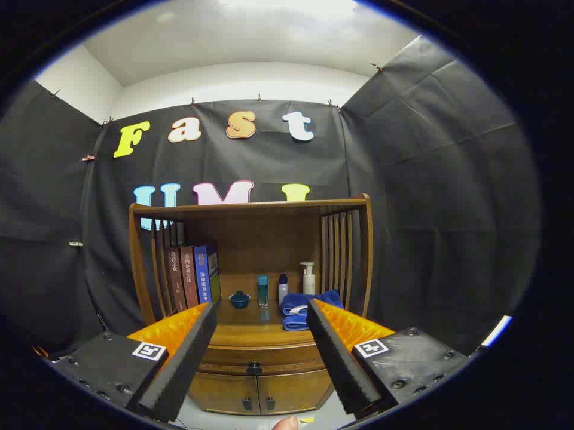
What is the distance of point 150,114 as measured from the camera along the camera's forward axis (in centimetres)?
115.0

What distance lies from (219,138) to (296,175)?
583 millimetres

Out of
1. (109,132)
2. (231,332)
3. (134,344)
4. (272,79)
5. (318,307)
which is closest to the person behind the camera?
(134,344)

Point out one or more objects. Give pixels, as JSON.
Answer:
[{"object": "cabinet", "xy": [256, 370]}]

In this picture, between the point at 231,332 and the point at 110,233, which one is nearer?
the point at 231,332

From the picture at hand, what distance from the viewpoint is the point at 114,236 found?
87.4 cm

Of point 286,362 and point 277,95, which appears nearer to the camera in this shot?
point 286,362

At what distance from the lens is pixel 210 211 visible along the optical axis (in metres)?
0.420

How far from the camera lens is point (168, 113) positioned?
117.7cm

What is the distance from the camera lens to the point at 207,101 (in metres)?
1.305

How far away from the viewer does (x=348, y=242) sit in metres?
0.531

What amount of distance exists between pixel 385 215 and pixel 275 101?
4.109ft

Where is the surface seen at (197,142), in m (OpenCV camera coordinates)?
(-0.578, -0.565, 1.120)

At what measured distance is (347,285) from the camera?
518 millimetres

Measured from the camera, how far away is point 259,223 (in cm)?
73.7

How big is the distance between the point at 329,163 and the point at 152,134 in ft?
4.234

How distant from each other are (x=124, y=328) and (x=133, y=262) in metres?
1.227

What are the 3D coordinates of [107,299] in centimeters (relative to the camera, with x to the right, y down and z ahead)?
(-122.8, 67.8, 79.4)
